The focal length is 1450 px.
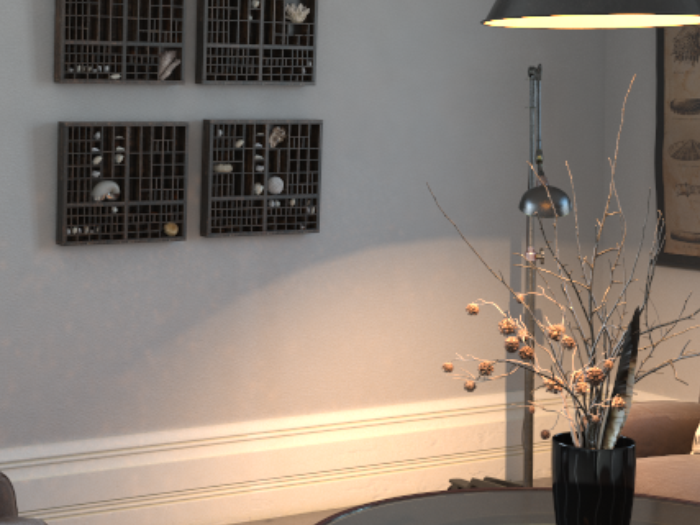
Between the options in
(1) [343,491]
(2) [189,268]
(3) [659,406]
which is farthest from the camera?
(1) [343,491]

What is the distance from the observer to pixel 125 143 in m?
4.86

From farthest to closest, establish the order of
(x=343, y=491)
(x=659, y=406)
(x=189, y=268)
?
(x=343, y=491) > (x=189, y=268) > (x=659, y=406)

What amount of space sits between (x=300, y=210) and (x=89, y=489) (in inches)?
49.1

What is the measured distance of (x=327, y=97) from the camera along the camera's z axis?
5.38m

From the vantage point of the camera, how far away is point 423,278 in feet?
18.7

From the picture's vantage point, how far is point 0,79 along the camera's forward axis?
4.66 m

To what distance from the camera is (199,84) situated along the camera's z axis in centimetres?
508

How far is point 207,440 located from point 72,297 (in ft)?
2.43

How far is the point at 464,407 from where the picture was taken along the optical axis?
583 centimetres

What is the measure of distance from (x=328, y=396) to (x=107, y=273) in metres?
1.04

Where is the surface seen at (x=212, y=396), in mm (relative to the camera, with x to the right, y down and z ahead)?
(-495, 478, 5217)

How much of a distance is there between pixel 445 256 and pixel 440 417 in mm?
625

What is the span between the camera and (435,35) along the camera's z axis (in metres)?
5.63

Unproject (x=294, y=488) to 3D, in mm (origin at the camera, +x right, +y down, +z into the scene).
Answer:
(-209, 825, 5398)

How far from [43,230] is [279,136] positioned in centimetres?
94

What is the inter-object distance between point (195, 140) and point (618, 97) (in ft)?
6.32

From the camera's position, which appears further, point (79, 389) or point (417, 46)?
point (417, 46)

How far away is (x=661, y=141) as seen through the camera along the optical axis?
5.85 meters

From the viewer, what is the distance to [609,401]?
320 centimetres

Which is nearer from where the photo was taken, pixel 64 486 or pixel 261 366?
pixel 64 486

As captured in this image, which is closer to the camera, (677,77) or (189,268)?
(189,268)

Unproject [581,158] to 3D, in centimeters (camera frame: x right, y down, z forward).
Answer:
(94, -43, 610)
